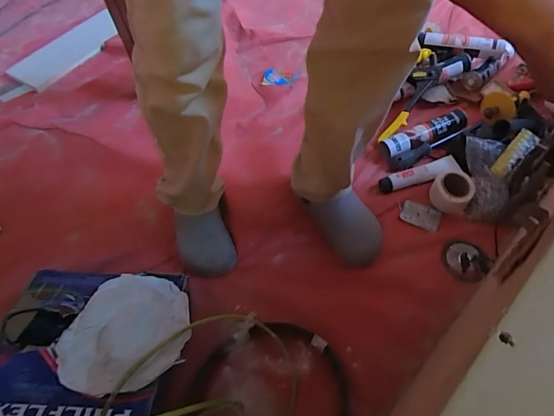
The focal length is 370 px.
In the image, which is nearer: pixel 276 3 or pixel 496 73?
pixel 496 73

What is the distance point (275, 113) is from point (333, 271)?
0.48 meters

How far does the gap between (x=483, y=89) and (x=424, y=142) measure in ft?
0.81

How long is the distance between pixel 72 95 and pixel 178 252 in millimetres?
684

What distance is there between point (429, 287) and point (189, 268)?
0.46 metres

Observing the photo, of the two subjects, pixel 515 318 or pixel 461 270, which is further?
pixel 461 270

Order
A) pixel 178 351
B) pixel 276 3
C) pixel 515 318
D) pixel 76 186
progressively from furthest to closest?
pixel 276 3, pixel 76 186, pixel 178 351, pixel 515 318

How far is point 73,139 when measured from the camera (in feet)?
3.21

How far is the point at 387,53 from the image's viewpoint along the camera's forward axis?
464 millimetres

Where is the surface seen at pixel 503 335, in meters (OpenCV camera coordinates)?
(0.143, 0.081, 0.233)

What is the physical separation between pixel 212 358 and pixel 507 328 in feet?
1.62

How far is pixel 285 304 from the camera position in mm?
682

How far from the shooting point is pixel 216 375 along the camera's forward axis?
59.7 cm

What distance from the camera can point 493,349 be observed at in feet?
0.74

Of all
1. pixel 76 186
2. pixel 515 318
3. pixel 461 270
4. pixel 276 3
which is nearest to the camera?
pixel 515 318

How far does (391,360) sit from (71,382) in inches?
19.22

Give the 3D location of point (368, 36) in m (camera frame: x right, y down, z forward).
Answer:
(0.112, -0.209, 0.452)

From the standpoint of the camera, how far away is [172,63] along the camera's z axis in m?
0.39

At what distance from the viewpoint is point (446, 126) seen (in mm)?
860

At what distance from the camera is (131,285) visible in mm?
636

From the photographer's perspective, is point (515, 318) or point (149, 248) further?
point (149, 248)

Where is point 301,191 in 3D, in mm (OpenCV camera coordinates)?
(49, -32, 729)

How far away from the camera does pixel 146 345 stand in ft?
1.83
